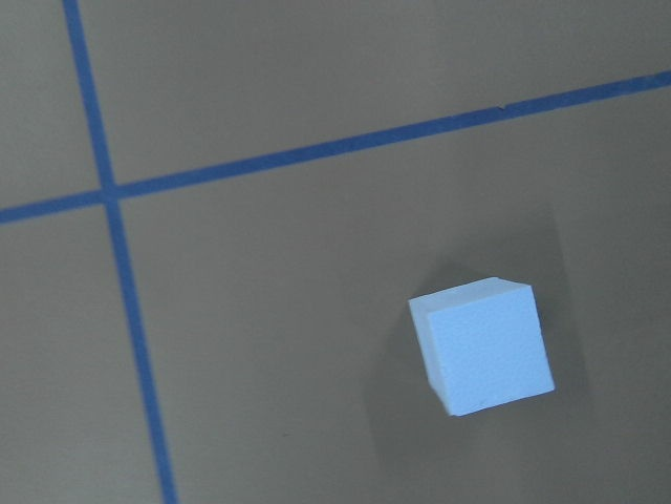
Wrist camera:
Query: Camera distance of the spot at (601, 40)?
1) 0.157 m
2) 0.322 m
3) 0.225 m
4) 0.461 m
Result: 2
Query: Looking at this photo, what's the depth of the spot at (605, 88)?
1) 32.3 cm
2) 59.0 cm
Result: 1
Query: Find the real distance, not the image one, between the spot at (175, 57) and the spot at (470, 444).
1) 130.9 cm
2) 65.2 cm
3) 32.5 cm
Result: 3
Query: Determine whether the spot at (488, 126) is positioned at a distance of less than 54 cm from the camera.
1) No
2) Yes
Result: 2
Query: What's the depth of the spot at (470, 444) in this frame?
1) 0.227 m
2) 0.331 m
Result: 2
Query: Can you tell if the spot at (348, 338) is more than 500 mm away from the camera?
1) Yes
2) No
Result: 2
